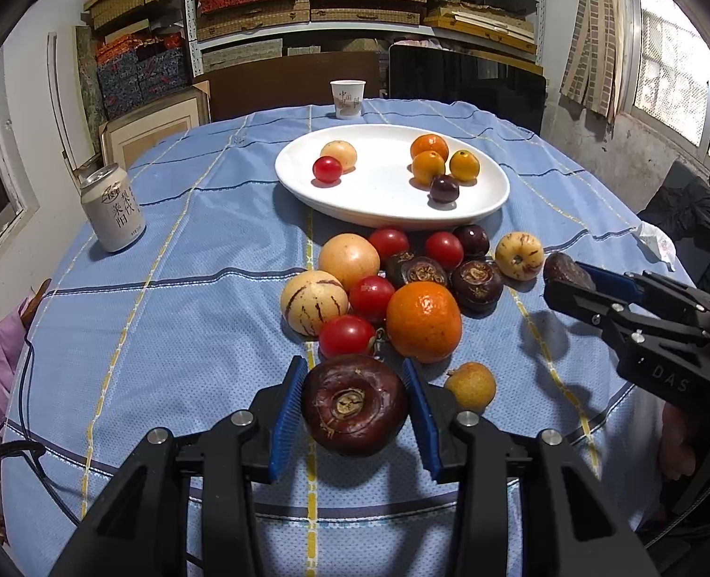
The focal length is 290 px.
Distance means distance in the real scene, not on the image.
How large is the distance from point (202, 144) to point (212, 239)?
371 mm

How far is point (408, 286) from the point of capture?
15.5 centimetres

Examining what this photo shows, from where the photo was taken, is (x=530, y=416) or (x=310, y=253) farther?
(x=310, y=253)

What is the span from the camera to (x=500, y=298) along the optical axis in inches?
7.85

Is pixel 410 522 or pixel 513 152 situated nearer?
pixel 410 522

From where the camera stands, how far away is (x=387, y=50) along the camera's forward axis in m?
1.09

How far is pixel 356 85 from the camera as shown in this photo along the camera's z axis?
477 mm

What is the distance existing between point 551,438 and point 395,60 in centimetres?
147.5

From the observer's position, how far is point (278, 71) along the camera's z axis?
3.391 feet

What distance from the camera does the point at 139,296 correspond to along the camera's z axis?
0.660ft

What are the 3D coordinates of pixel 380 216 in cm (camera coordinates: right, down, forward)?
(1.9, -5.3, 20.8)

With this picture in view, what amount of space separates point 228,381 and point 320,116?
58.7cm

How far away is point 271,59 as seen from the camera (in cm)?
99.1

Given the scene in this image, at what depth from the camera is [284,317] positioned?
0.568ft

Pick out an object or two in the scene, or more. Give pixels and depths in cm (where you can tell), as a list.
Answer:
- white oval plate (382, 204)
- white drink can (113, 208): 21.4 cm
- dark purple round mangosteen (355, 410): 9.9 cm

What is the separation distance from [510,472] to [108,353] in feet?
0.84

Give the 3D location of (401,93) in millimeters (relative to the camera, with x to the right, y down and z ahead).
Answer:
(226, -943, 1151)

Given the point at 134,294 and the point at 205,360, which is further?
the point at 134,294
